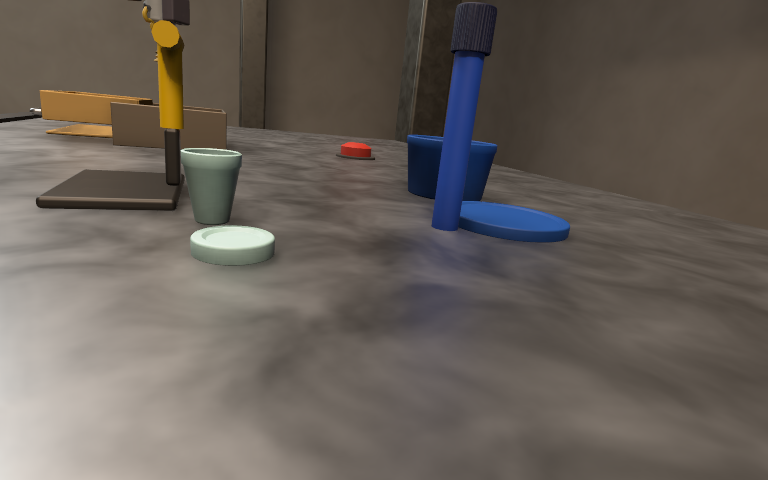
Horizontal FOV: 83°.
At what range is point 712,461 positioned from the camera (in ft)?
0.362

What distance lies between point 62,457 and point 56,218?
0.668ft

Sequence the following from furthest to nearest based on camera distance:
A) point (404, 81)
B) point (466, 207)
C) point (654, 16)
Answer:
point (654, 16)
point (404, 81)
point (466, 207)

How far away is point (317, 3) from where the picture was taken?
14.129ft

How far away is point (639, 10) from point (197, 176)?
12.353 feet

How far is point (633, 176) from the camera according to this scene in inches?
123.24

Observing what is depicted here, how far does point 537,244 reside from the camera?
0.303 m

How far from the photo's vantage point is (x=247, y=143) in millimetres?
788

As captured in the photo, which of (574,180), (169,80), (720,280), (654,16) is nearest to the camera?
(720,280)

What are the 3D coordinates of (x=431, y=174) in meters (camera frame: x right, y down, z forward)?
(0.046, -0.063, 0.422)

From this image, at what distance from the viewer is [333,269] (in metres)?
0.214

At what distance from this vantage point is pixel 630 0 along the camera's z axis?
3.145 m

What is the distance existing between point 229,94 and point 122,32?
3.223 ft

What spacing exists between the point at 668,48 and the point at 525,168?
1.531 meters

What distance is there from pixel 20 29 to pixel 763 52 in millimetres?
5253

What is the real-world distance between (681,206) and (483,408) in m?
3.300

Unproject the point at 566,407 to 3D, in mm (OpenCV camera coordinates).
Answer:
(53, 48, 126)

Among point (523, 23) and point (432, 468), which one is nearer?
point (432, 468)

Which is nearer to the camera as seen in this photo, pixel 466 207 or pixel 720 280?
pixel 720 280

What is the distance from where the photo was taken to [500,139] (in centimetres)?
456.6

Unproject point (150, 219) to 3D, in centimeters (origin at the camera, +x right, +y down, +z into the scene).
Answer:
(-14.1, -1.2, 26.4)

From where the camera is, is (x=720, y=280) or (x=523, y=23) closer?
(x=720, y=280)

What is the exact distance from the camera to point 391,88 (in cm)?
481.9
